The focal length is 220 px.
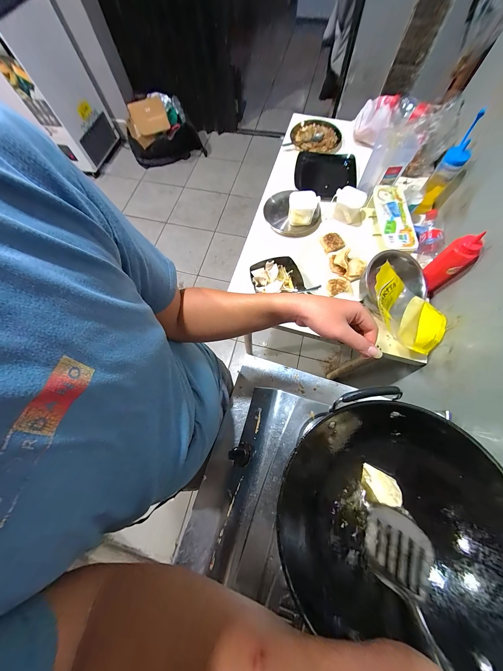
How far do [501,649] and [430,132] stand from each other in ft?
3.904

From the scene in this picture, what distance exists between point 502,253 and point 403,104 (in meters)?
0.737

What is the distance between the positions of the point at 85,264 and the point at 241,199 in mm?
1904

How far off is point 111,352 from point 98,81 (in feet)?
8.443

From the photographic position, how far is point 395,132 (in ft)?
2.529

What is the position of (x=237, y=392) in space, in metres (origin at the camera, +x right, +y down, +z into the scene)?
(-0.037, 0.144, 0.561)

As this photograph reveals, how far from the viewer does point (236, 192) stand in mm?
1813

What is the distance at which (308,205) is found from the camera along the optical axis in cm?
72.3

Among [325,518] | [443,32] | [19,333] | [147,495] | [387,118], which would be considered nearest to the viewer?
[19,333]

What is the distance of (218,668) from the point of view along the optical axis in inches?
6.44

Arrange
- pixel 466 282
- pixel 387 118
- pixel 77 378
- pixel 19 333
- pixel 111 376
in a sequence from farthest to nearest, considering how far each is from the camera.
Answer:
pixel 387 118, pixel 466 282, pixel 111 376, pixel 77 378, pixel 19 333

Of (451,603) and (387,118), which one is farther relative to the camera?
(387,118)

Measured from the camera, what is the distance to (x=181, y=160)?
1.933 meters

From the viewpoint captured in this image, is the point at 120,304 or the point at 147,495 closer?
the point at 120,304

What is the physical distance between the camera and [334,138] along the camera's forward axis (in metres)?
0.866

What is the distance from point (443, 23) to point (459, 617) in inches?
89.95

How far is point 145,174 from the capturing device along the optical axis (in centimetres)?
195.7

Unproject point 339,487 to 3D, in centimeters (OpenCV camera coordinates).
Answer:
(14.7, 25.6, 37.0)

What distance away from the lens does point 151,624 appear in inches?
7.12

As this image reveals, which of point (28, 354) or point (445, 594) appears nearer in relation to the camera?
point (28, 354)

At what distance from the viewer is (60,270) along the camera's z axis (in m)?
0.165

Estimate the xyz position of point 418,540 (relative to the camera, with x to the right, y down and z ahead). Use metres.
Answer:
(0.231, 0.283, 0.305)

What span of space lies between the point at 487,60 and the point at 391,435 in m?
1.180
